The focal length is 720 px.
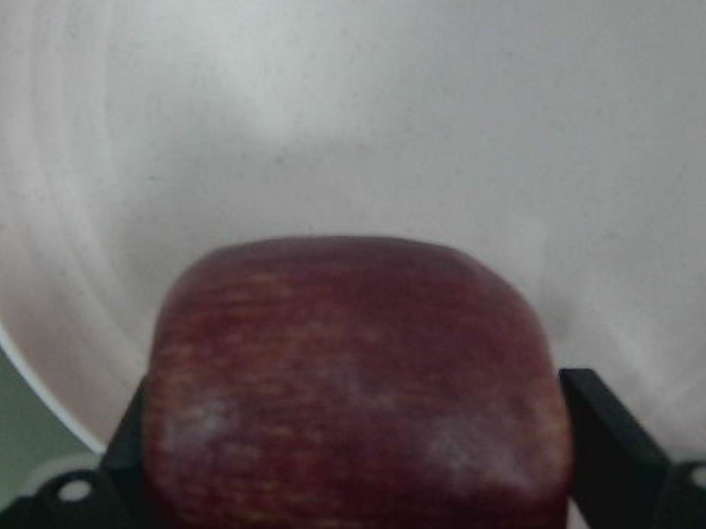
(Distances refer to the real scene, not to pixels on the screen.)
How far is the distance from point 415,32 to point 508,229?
49 mm

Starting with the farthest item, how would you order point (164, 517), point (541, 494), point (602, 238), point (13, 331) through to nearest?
point (602, 238), point (13, 331), point (541, 494), point (164, 517)

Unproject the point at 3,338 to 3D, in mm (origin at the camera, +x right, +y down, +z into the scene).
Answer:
(-70, 15, 141)

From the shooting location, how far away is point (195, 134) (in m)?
0.15

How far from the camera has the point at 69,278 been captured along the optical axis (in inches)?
5.99

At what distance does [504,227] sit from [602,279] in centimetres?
2.7

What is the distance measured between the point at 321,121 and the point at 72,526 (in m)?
0.09

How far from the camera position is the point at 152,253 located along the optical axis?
6.27 inches

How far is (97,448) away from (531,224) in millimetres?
106

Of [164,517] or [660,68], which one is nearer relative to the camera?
[164,517]

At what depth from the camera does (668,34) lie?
0.15 m

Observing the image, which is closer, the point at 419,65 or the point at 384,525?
the point at 384,525

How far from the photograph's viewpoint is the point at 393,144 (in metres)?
0.15

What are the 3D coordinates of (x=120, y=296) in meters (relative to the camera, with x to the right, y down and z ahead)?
(-0.052, 0.007, 0.159)

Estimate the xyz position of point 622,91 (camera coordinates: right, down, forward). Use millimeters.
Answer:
(57, -37, 152)

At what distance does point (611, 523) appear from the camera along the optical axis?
3.45 inches

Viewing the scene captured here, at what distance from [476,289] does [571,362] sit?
2.37 inches

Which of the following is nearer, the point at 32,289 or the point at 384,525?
the point at 384,525

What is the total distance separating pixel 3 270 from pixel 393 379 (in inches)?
3.33

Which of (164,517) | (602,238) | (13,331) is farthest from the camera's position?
(602,238)

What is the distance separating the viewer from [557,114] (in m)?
0.15

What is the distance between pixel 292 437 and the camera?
10.3 centimetres

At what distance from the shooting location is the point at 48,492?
0.11 m
